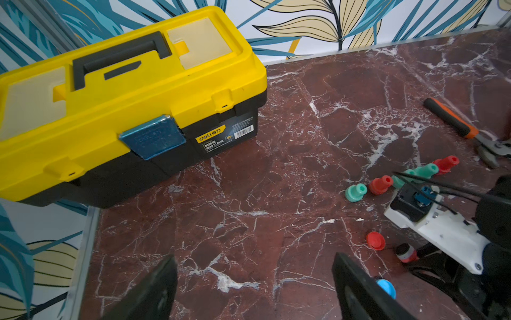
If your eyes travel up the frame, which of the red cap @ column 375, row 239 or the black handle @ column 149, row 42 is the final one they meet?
the black handle

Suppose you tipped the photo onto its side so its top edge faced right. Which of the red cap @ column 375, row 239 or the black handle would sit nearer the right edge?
the black handle

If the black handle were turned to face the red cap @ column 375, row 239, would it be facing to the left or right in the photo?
right

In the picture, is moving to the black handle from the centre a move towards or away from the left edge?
towards

